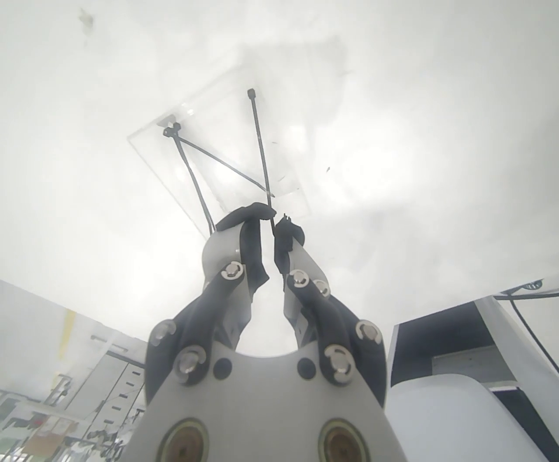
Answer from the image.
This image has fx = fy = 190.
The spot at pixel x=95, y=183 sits 205 millimetres from the camera.
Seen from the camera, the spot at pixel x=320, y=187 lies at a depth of 168 millimetres.
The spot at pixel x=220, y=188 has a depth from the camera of 184 millimetres.
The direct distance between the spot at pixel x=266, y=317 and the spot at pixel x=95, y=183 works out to 279 millimetres.
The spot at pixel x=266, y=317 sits 308 millimetres from the camera.
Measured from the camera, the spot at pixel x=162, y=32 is 124 millimetres away.
